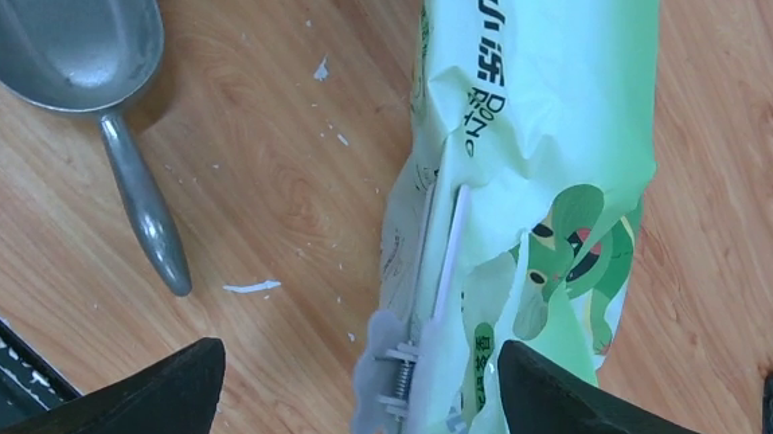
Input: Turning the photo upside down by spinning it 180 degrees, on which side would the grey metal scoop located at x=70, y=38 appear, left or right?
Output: Right.
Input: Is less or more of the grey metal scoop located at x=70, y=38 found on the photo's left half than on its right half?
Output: More.
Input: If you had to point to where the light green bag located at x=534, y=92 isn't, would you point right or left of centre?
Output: Left.
